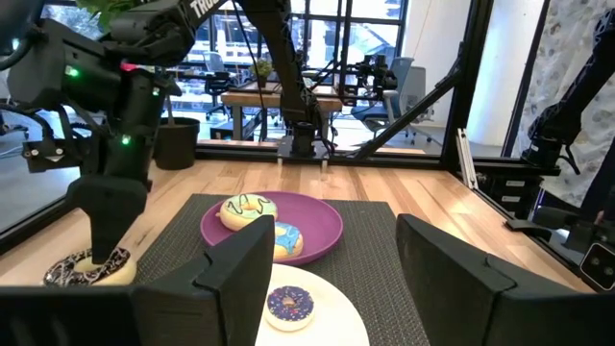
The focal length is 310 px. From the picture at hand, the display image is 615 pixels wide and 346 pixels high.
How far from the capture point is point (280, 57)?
1.957ft

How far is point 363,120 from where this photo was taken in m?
3.266

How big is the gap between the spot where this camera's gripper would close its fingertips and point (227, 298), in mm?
54

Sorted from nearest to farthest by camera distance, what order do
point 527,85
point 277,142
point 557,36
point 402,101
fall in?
1. point 277,142
2. point 557,36
3. point 527,85
4. point 402,101

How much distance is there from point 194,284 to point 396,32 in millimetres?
4252

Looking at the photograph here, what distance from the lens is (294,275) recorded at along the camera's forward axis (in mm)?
344

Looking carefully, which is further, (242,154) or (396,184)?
(242,154)

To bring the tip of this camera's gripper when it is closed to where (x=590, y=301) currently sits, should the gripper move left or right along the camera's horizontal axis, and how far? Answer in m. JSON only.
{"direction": "right", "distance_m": 0.026}

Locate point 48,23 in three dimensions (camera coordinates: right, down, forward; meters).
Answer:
(-0.229, -0.134, 0.270)

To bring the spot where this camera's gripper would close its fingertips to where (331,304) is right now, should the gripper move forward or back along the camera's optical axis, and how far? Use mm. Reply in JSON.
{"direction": "forward", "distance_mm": 201}

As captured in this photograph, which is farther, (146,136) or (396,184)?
(396,184)

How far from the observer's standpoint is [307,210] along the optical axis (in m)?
0.513

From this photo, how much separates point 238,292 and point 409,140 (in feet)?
11.711

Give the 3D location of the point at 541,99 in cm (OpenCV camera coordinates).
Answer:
(188.5, -62.5, 250.4)

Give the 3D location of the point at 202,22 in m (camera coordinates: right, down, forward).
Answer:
(-0.137, -0.195, 0.393)

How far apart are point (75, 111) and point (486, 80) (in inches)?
159.95

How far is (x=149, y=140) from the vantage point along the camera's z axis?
33.4cm

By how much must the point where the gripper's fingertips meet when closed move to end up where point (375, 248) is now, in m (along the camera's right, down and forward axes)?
(0.082, 0.082, 0.327)

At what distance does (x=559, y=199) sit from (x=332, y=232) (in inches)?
106.23

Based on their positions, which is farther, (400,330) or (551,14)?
(551,14)

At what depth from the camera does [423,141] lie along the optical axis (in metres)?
3.360

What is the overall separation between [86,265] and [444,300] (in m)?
0.371

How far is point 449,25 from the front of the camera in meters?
3.727

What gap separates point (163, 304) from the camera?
4.2 cm

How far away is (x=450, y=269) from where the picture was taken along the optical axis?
71 millimetres

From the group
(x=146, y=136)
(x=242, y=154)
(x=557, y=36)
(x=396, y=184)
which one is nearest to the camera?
(x=146, y=136)

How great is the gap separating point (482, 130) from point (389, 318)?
3.879m
